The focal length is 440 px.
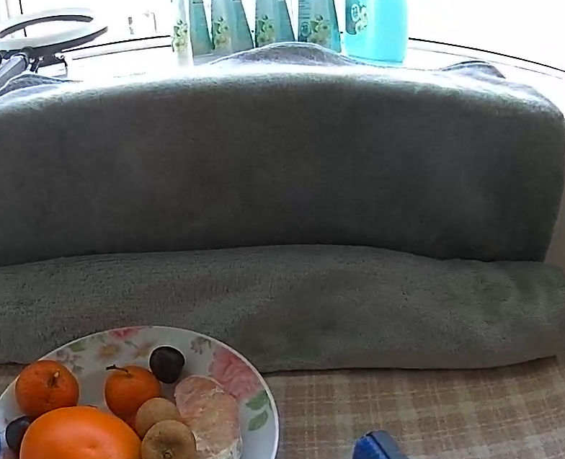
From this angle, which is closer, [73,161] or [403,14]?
[73,161]

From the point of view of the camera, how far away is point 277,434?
0.734ft

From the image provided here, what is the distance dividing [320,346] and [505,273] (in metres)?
0.16

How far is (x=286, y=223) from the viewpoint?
0.32 metres

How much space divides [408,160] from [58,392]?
277 millimetres

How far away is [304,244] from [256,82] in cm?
11.8

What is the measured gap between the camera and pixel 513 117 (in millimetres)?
293

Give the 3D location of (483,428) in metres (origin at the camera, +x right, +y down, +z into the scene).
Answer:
(0.149, 0.128, 0.267)

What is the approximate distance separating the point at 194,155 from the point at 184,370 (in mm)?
146

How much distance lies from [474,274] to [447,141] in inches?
3.98

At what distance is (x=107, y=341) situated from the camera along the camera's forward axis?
291 mm

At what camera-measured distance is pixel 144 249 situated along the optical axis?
320 mm

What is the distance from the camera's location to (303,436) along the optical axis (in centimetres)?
26.3

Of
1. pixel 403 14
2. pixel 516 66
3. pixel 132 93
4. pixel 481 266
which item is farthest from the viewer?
pixel 516 66

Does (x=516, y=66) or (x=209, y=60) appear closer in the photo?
(x=209, y=60)

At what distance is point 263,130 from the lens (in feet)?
0.95

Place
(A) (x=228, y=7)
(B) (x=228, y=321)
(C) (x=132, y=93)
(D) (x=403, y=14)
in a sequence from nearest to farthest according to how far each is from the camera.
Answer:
(C) (x=132, y=93), (B) (x=228, y=321), (D) (x=403, y=14), (A) (x=228, y=7)

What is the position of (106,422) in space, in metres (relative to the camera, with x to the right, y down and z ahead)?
(-0.084, 0.094, 0.189)

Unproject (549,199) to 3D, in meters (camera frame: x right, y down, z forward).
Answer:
(0.220, -0.034, 0.315)

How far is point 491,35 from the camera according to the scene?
102.2 cm

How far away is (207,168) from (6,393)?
20.4 cm

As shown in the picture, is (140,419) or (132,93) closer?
(140,419)

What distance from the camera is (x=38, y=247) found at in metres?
0.31
